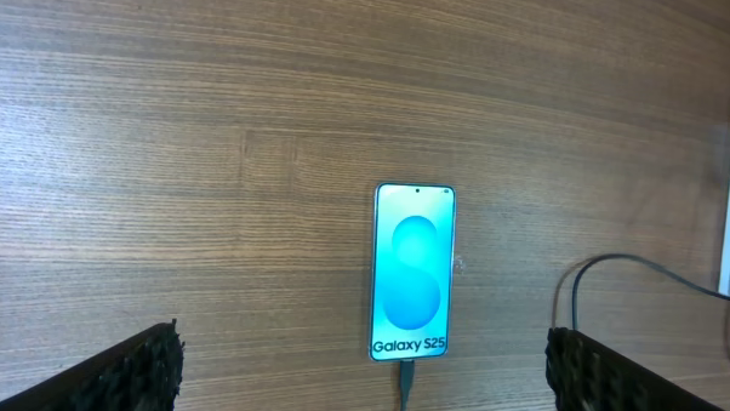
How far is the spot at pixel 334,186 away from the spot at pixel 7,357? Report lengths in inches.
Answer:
about 9 in
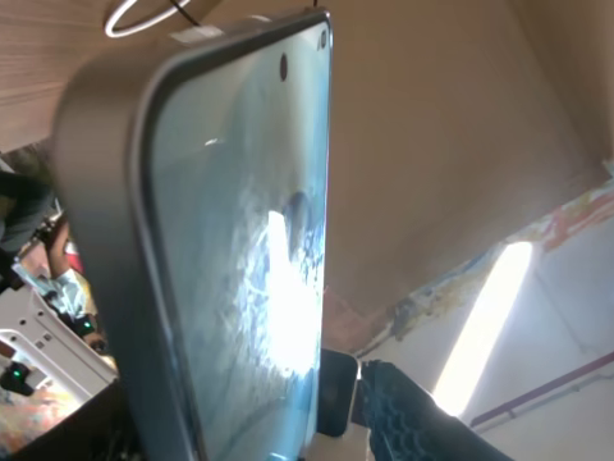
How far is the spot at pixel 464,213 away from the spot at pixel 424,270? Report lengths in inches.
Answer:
about 6 in
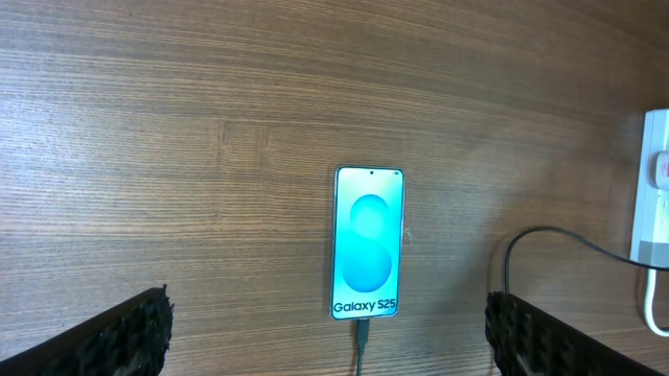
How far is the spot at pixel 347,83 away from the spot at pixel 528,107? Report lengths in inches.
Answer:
about 9 in
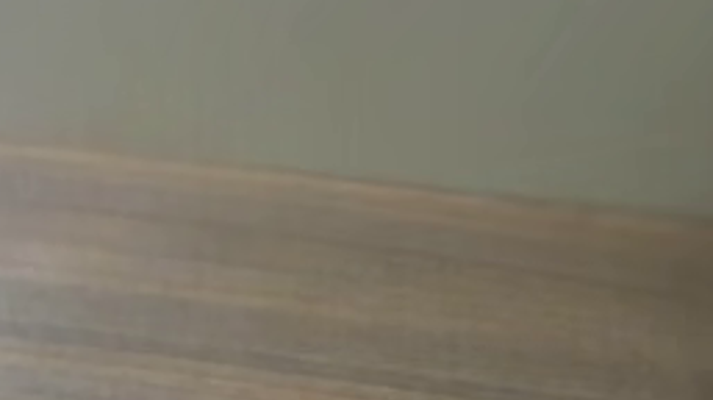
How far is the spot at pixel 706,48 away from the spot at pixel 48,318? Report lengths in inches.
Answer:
about 17 in
